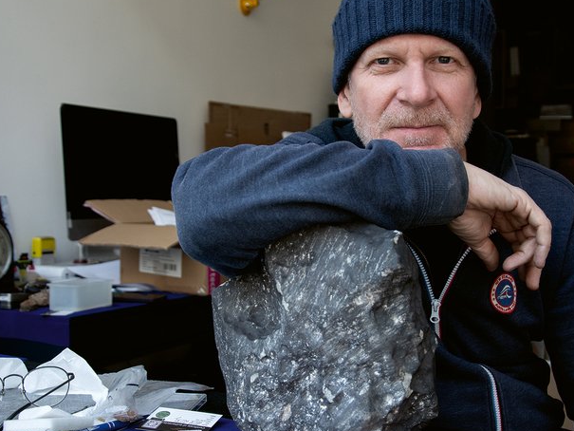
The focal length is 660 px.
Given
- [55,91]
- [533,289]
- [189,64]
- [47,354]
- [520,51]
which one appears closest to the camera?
[533,289]

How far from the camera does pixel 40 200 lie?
2.49 meters

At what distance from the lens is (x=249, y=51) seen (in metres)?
3.54

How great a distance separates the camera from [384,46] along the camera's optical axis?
1000mm

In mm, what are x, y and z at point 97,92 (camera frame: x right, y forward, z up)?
(-779, 2708, 504)

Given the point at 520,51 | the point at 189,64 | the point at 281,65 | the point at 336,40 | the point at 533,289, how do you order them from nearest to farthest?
the point at 533,289 → the point at 336,40 → the point at 189,64 → the point at 281,65 → the point at 520,51

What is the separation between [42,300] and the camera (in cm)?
179

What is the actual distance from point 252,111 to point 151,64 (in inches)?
26.5

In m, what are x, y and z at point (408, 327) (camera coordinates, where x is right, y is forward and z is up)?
(0.13, 0.72, -0.12)

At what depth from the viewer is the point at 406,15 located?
96cm

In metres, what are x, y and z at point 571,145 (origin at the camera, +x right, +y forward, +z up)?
(2.45, 5.69, 0.60)

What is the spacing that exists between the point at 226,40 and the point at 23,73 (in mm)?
1230

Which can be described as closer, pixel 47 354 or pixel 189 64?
pixel 47 354

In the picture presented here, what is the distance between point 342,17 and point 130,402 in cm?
67

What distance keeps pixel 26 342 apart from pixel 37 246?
670mm

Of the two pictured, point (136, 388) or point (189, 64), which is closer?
point (136, 388)

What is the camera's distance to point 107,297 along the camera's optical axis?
73.5 inches

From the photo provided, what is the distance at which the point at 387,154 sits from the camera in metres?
0.74

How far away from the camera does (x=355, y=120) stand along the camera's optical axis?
3.54ft

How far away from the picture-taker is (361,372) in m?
0.72

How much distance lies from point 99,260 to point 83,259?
0.21 feet

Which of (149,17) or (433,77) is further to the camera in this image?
(149,17)

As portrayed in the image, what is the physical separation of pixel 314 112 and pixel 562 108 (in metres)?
2.67
